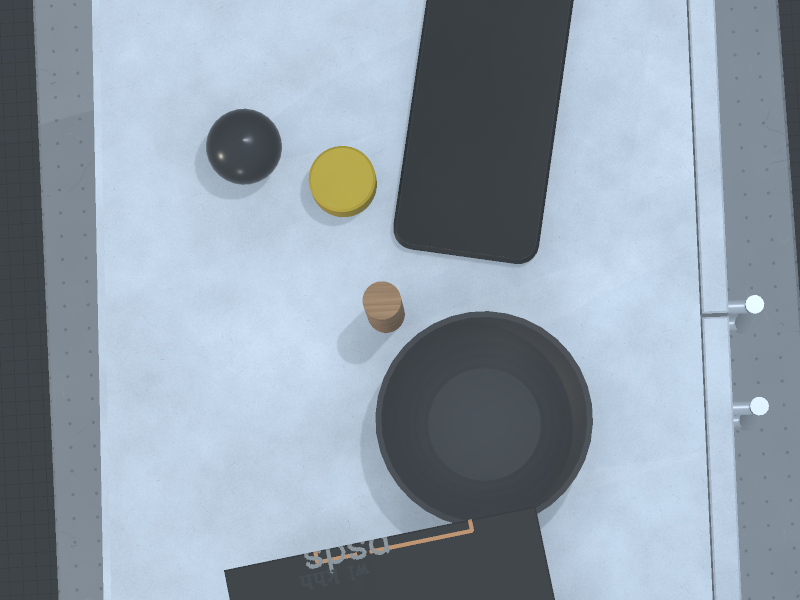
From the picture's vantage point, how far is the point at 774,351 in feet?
7.283

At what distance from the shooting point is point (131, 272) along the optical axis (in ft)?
5.652

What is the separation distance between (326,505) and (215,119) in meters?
0.213

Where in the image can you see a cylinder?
[342, 181]

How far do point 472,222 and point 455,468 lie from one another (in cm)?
12.9

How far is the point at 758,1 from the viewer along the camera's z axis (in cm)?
225.1

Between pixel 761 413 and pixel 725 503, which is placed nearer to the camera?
pixel 725 503

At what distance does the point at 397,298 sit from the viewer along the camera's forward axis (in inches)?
65.29

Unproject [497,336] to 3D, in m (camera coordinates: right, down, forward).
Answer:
(0.051, 0.019, 1.692)

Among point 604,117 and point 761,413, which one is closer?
point 604,117

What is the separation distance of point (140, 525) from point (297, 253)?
165 mm

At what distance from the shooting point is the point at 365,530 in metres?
1.701

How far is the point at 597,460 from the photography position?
1702 millimetres

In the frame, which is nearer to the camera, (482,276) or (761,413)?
(482,276)

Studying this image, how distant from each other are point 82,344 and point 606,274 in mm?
617

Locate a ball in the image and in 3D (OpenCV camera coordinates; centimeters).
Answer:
(244, 146), at (-8.0, -7.9, 168.9)

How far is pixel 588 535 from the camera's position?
1697 mm

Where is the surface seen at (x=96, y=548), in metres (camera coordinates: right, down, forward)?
(-0.206, 0.169, 2.218)

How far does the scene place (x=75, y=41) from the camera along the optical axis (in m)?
2.263
